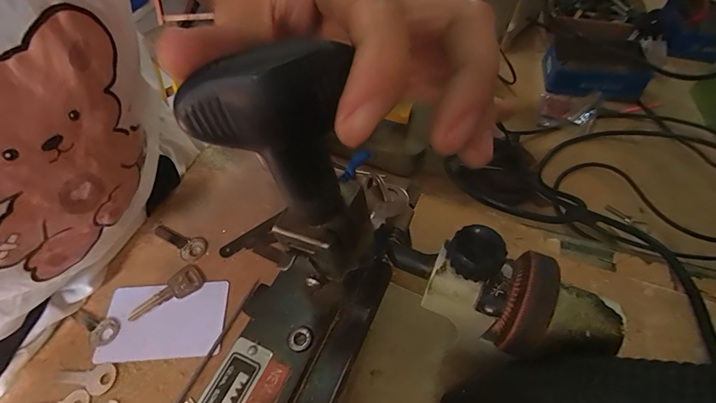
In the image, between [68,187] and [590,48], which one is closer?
[68,187]

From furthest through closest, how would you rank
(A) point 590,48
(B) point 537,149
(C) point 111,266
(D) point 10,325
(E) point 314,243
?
1. (A) point 590,48
2. (B) point 537,149
3. (C) point 111,266
4. (D) point 10,325
5. (E) point 314,243

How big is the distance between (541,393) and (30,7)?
0.22 metres

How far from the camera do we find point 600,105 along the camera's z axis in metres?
0.58

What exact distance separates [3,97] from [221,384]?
0.13 meters

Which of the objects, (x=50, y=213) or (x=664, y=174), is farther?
(x=664, y=174)

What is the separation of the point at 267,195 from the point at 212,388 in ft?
0.66

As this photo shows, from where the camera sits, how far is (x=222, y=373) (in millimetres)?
146

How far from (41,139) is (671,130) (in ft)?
2.27

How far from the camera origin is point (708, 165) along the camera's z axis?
1.560 feet

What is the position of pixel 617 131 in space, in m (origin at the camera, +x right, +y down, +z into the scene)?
(0.382, -0.103, 0.536)

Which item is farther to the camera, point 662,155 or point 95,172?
point 662,155

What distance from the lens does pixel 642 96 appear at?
1.972 feet

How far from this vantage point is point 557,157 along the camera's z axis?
1.762ft

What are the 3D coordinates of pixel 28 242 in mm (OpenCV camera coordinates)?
(-156, 20, 172)

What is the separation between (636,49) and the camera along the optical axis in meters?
0.58

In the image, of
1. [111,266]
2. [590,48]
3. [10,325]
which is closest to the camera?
[10,325]

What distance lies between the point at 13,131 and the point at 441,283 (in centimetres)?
17.3

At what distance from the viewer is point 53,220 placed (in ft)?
0.58

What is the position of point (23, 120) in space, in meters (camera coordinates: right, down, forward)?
(-0.129, -0.031, 0.140)

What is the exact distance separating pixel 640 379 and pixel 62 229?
0.813 ft

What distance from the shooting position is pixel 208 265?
286mm

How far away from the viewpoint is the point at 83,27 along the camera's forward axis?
14.8 cm
